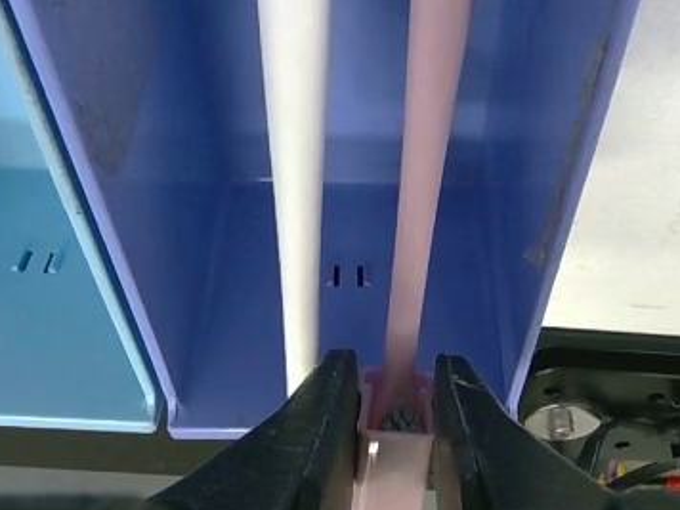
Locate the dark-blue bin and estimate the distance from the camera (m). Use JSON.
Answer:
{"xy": [587, 102], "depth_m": 0.100}

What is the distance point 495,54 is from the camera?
171mm

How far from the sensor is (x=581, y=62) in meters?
0.10

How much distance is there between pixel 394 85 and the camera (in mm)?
181

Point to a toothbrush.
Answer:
(444,102)

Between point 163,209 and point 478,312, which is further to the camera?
point 478,312

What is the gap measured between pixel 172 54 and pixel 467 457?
102 mm

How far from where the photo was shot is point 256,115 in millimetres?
190

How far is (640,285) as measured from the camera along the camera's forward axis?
0.773ft

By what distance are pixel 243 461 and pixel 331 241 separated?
10.7cm

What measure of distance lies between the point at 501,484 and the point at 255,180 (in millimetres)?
141

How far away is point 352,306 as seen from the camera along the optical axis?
17.7 cm

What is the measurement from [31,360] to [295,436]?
9.7 centimetres

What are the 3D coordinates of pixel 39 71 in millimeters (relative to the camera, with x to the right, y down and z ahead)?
(-38, -23, 98)

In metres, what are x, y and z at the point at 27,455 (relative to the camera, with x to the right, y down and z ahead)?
(-0.143, 0.092, 0.357)

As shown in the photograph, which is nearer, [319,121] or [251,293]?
[319,121]

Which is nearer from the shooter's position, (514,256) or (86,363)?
(514,256)

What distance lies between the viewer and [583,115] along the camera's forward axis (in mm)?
102

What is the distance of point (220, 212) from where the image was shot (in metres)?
0.19
